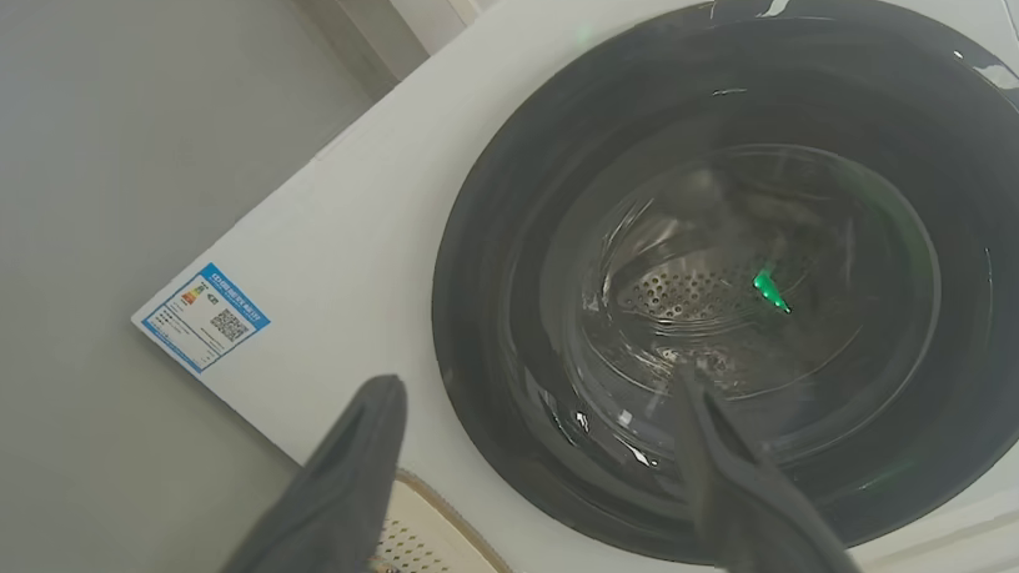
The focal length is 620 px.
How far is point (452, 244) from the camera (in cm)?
42.1
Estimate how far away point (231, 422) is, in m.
0.572
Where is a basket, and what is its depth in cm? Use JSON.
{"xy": [430, 544], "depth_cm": 57.2}
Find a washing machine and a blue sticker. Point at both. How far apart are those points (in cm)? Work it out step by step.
Washing machine: at (751, 164), depth: about 42.1 cm
Blue sticker: at (207, 317), depth: about 50.4 cm
Offset in the image plane: about 42.9 cm
Depth offset = 50.4 - 42.1 = 8.3 cm
Distance = sqrt(offset in the image plane^2 + depth offset^2) = sqrt(42.9^2 + 8.3^2) = 43.7 cm
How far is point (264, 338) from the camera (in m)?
0.509
